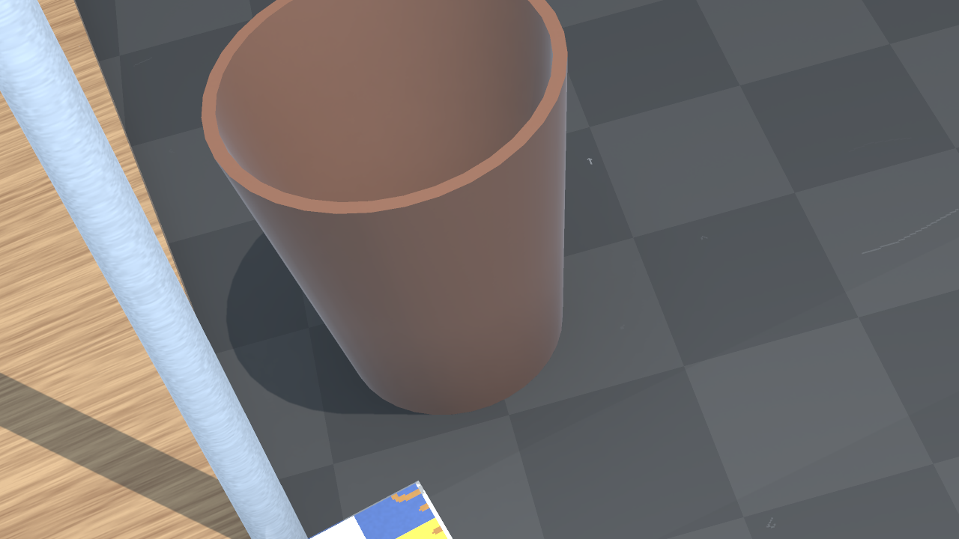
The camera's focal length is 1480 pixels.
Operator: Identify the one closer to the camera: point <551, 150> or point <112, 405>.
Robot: point <551, 150>
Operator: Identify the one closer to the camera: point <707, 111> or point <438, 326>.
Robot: point <438, 326>
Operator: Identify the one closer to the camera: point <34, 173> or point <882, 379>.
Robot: point <882, 379>
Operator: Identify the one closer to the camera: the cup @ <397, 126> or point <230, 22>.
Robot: the cup @ <397, 126>
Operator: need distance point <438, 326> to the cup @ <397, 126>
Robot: approx. 6.2cm
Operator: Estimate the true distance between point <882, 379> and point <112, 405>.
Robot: approx. 18.3cm
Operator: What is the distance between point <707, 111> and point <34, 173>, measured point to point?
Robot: approx. 19.0cm
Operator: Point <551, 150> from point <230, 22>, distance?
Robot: approx. 19.4cm
